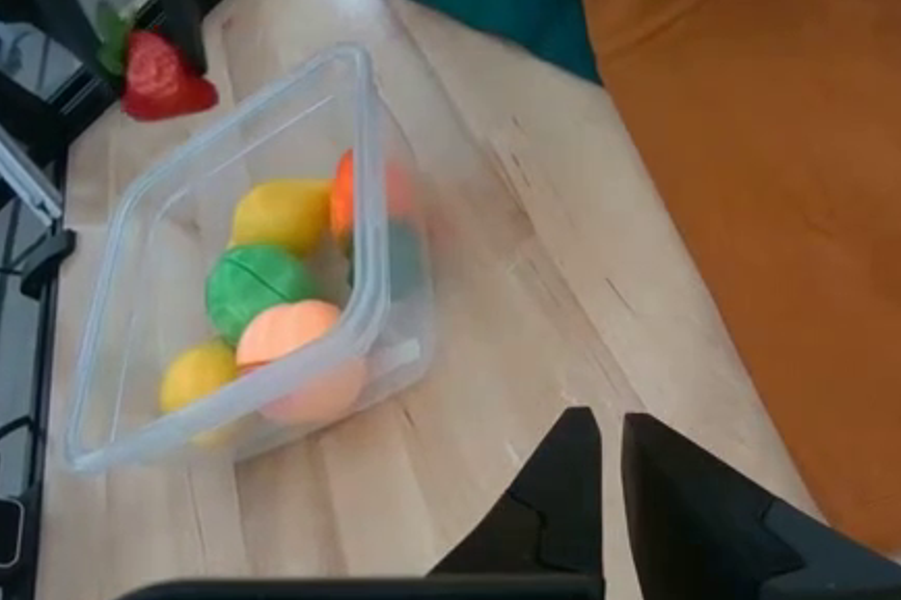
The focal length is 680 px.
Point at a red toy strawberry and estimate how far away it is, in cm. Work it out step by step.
Pixel: (169, 92)
Opposite edges: (170, 46), (170, 117)
Apparent size = 117 - 46 = 71 px
True size ≈ 2.4 cm
Depth = focal length × true size / apparent size = 680 × 2.4 / 71 = 23.0 cm
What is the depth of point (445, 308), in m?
0.301
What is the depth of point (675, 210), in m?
0.260
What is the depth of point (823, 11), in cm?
25.9
